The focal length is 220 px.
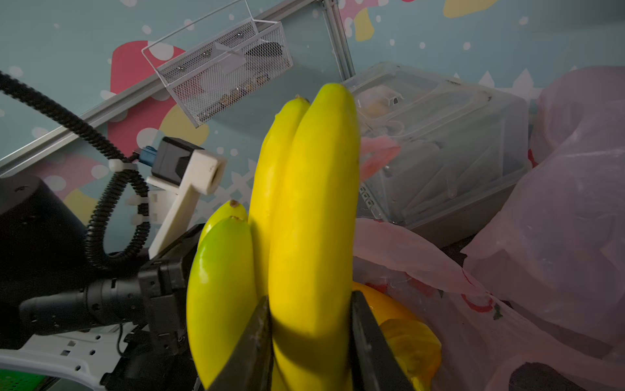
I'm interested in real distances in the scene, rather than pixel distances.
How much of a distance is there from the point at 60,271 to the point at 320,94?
0.22 meters

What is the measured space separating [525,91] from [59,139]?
915mm

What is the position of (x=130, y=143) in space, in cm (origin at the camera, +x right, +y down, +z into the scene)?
(-41.6, -11.2, 48.9)

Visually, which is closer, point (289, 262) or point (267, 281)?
point (289, 262)

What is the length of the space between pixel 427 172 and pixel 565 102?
0.596ft

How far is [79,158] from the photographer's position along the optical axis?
0.45 meters

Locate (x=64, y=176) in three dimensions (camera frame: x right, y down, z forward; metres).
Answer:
(-0.523, -0.036, 0.448)

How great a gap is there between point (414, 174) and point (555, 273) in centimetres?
15.8

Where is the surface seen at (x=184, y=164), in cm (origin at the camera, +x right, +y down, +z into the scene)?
(-10.3, -2.3, 17.3)

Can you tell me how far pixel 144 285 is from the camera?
0.500 ft

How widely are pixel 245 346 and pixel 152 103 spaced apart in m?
0.60

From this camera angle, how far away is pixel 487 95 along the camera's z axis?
11.68 inches

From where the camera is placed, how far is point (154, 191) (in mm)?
181

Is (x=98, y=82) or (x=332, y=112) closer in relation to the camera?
(x=332, y=112)

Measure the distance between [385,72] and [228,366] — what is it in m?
0.59

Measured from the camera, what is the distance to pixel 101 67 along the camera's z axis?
423 mm

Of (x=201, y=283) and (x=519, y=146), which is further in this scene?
(x=519, y=146)

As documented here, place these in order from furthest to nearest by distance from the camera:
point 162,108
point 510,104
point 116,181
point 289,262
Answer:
point 162,108 → point 510,104 → point 116,181 → point 289,262

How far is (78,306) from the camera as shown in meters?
0.17

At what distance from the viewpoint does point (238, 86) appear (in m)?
0.45

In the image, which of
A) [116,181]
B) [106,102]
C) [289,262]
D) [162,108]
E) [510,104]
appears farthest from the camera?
[162,108]

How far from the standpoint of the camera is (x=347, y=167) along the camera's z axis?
0.09 m

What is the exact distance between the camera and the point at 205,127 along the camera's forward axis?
57.1 centimetres
